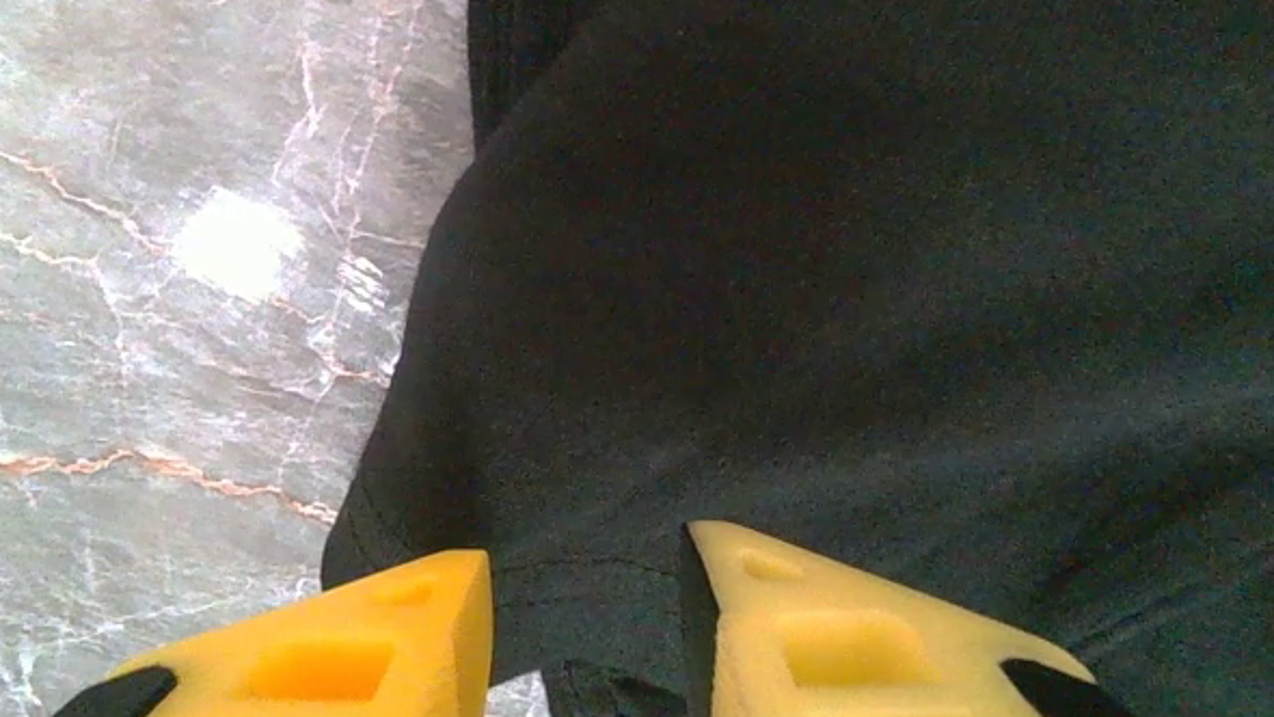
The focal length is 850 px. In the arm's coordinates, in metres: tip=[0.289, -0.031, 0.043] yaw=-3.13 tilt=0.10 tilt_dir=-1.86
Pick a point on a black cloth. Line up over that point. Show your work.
Black cloth: pixel (854, 240)
Going straight down, the gripper lands at: (579, 466)
Error right in the picture ≈ 0.035 m
Error up in the picture ≈ 0.030 m
Picture right, in the arm's axes = (cos(yaw), sin(yaw)) = (cos(-3.13), sin(-3.13)) = (-1.000, -0.012)
Picture up, in the arm's axes = (-sin(yaw), cos(yaw)) = (0.012, -1.000)
Move = error right * picture right + error up * picture up = 0.035 * (-1.000, -0.012) + 0.030 * (0.012, -1.000) = (-0.035, -0.030) m
Goal = tip + move = (0.289, -0.031) + (-0.035, -0.030) = (0.254, -0.061) m
Distance to move = sqrt((-0.035)^2 + (-0.030)^2) = 0.046 m
Lined up to begin with (within 0.02 m)? 0.046 >= 0.02, so no
